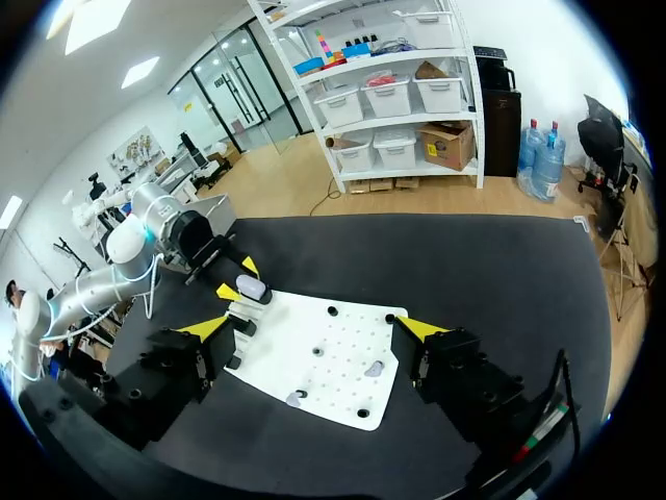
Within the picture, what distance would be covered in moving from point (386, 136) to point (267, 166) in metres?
1.980

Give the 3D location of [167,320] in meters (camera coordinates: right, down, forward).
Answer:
(-0.380, 0.191, 0.425)

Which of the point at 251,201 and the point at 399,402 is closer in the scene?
the point at 399,402

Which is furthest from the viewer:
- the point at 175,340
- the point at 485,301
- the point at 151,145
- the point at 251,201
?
the point at 151,145

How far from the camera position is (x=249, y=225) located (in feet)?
1.807

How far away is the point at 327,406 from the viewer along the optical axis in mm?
206

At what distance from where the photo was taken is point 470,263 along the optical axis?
0.260 metres

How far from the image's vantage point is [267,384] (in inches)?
9.74

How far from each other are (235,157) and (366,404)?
4.357 meters

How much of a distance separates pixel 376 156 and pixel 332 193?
19.64 inches

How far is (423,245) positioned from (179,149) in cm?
479.0

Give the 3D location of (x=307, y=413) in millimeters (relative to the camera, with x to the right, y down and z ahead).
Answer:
(-16, 207, 209)

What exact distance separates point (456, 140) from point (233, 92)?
3.791 meters

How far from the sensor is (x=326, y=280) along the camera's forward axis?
0.343 meters

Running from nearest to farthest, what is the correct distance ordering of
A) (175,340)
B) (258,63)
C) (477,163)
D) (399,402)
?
(175,340)
(399,402)
(477,163)
(258,63)

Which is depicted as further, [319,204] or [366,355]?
[319,204]

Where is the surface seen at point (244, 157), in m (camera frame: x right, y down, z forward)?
(-1.448, -1.619, 3.790)

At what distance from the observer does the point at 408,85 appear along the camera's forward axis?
3.446ft

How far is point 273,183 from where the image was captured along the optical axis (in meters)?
2.456

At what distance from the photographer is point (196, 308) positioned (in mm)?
413

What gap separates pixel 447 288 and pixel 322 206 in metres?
1.607

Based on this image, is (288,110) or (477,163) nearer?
(477,163)

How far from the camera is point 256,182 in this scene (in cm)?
266.9
